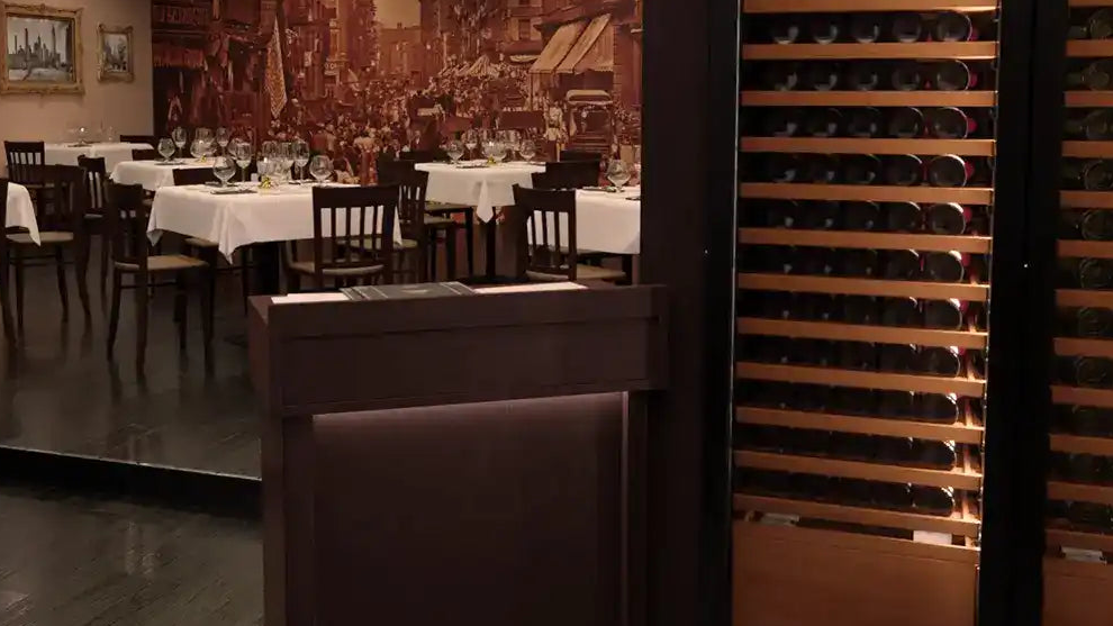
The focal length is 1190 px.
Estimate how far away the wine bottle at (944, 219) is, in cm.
287.1
